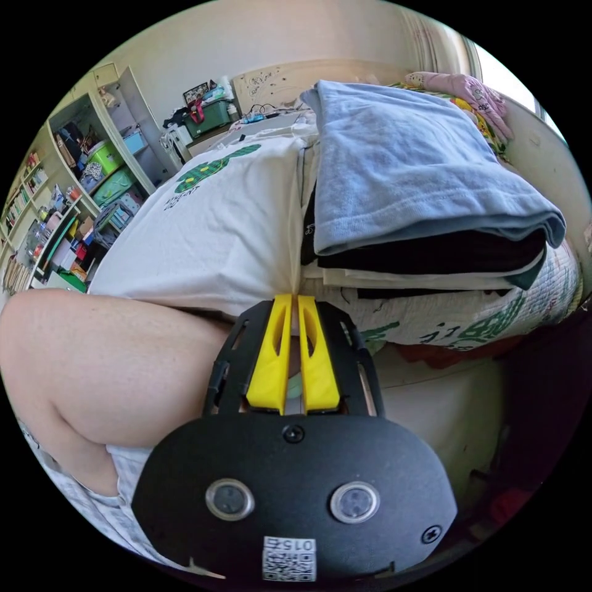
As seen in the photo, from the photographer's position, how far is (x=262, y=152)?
1.140ft
